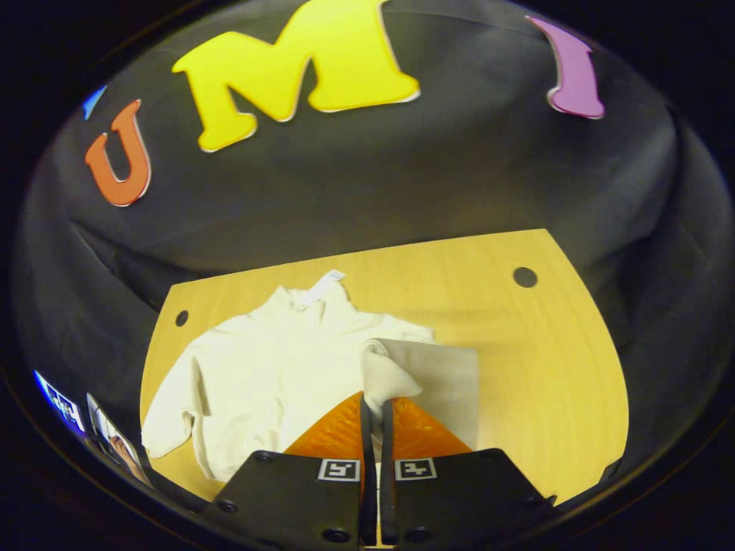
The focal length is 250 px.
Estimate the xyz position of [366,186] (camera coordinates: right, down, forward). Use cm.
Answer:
(-0.3, -17.8, 40.7)

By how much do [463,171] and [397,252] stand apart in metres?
0.245

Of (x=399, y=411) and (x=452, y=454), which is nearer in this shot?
(x=452, y=454)

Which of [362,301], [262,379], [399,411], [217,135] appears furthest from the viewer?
[362,301]

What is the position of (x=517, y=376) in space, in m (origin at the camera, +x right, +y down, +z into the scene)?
(0.239, 0.182, 0.309)

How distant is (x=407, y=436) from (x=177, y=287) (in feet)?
2.715

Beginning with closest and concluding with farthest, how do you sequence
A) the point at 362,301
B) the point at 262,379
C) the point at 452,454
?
the point at 452,454 → the point at 262,379 → the point at 362,301

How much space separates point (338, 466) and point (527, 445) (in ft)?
1.214

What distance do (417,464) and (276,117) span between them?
434 mm

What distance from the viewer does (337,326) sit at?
42.7 cm

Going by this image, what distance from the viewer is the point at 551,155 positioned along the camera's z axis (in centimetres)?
31.8

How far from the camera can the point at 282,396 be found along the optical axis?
0.348 m

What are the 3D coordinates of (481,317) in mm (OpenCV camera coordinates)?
(203, 84, 397)

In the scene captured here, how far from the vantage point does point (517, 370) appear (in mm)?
315

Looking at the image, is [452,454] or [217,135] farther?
[217,135]

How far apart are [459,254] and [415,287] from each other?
13.9 cm

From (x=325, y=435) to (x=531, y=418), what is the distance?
0.360 meters

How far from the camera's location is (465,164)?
362mm

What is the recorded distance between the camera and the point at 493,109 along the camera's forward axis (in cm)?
26.0

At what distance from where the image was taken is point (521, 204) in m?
0.439

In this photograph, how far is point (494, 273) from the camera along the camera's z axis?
17.90 inches

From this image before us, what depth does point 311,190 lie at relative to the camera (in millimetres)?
408

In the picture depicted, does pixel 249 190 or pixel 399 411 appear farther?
pixel 249 190
